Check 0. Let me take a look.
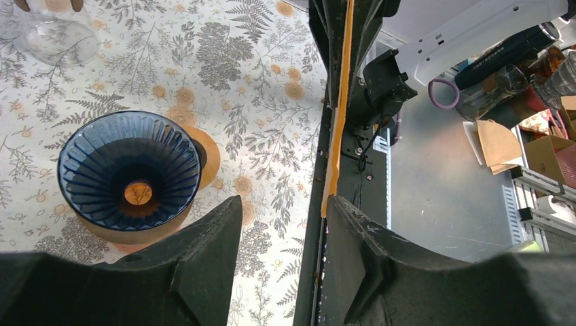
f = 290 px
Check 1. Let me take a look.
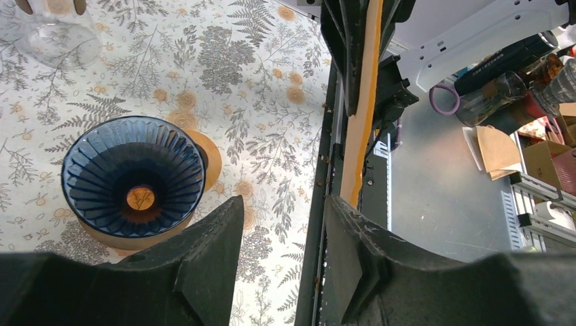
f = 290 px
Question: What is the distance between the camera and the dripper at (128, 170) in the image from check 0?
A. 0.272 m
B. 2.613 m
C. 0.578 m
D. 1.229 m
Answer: A. 0.272 m

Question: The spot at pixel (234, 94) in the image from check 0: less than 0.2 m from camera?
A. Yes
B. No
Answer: B. No

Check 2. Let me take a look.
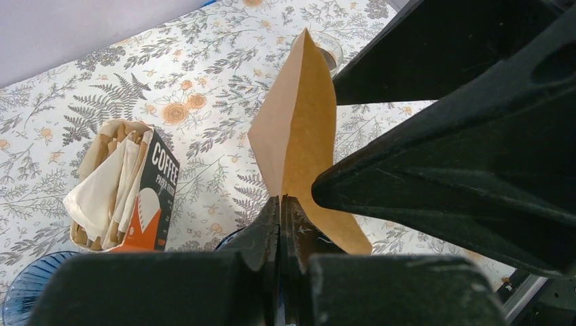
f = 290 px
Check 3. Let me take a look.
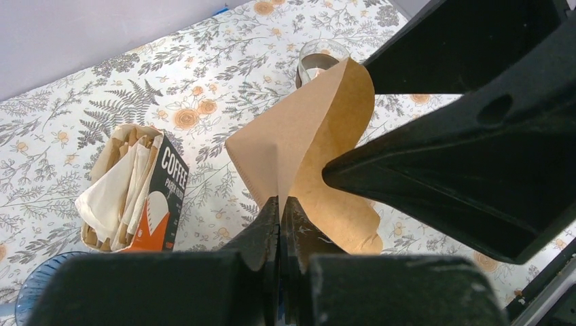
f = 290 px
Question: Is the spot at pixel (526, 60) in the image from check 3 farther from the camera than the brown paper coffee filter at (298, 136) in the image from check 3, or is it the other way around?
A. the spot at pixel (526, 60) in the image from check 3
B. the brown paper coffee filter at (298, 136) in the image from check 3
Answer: B. the brown paper coffee filter at (298, 136) in the image from check 3

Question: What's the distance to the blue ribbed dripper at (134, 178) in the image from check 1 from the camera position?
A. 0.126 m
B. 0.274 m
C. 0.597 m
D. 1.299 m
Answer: B. 0.274 m

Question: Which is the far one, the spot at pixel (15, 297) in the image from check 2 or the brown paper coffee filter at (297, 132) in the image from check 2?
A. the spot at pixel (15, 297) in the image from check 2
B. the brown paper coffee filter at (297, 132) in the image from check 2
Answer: A. the spot at pixel (15, 297) in the image from check 2

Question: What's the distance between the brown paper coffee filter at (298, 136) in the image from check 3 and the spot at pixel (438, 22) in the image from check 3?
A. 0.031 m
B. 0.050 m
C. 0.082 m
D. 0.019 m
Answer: C. 0.082 m

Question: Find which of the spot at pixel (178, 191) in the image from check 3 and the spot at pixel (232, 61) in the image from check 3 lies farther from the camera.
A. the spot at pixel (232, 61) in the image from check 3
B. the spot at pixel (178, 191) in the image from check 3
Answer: A. the spot at pixel (232, 61) in the image from check 3

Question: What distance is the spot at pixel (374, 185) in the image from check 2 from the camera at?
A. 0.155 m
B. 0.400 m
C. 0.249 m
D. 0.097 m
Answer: D. 0.097 m

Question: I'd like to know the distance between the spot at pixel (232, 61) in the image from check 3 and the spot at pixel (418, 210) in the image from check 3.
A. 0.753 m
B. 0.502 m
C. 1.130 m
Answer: B. 0.502 m

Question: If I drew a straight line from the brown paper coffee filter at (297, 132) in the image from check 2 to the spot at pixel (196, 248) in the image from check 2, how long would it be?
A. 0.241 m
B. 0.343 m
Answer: B. 0.343 m

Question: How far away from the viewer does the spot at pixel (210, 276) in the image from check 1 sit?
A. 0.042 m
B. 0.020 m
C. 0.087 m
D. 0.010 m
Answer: C. 0.087 m

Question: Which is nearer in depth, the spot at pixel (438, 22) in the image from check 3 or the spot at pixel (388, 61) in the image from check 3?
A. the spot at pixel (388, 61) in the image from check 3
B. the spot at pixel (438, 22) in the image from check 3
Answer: B. the spot at pixel (438, 22) in the image from check 3

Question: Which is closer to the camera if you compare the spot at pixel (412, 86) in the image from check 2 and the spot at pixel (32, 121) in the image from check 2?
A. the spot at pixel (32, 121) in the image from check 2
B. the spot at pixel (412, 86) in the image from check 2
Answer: B. the spot at pixel (412, 86) in the image from check 2

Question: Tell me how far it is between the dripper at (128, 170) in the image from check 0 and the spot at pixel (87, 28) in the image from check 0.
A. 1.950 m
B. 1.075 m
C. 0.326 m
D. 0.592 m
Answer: C. 0.326 m

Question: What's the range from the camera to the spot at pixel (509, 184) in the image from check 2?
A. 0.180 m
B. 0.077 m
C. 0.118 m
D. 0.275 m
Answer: B. 0.077 m

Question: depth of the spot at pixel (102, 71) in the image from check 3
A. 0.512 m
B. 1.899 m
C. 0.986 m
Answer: A. 0.512 m

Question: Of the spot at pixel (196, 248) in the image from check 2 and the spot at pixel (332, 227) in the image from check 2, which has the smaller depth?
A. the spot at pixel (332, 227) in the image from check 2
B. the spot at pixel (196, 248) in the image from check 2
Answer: A. the spot at pixel (332, 227) in the image from check 2

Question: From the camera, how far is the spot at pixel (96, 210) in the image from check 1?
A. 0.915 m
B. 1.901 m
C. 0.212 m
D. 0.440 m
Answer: C. 0.212 m

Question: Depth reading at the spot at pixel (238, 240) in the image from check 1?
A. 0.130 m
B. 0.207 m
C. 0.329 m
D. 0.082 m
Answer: A. 0.130 m

